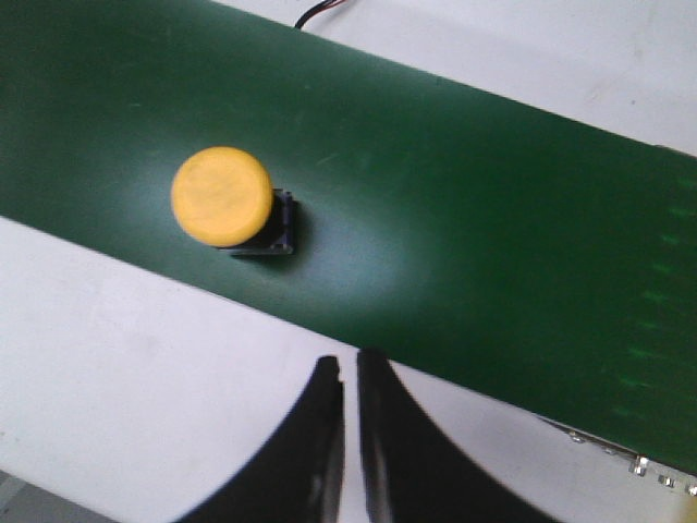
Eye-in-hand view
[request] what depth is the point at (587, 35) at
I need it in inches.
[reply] Roughly 14 in.
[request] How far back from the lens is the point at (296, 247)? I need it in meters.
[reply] Roughly 0.27 m.
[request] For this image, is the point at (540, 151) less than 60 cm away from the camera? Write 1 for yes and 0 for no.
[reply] 1
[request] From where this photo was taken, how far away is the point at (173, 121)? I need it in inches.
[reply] Roughly 11 in.
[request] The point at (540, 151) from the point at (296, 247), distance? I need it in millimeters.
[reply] Roughly 133 mm.
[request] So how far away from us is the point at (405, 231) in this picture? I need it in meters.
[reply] Roughly 0.27 m.
